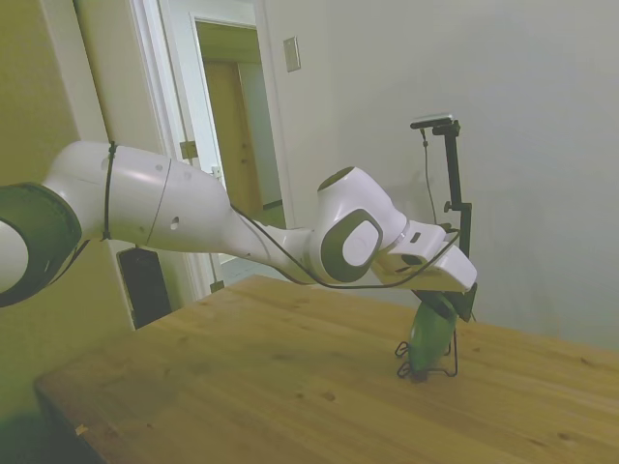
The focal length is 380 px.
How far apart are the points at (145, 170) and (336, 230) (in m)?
0.251
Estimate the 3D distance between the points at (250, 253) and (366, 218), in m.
0.182
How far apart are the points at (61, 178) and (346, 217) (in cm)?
34.2
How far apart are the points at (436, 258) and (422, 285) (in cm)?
9.6
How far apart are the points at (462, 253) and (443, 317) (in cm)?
18.4
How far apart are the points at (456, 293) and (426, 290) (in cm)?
6.6
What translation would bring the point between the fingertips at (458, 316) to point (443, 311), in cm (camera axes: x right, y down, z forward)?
-2.3, -0.6, 1.5
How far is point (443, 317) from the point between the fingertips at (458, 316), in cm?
2.8
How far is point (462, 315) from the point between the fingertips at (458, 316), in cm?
3.7
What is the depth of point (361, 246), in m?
0.534
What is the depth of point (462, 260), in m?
0.566
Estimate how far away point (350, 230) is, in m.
0.524
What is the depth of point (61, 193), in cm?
37.7
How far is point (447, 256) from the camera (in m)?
0.560
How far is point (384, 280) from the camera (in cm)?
72.2
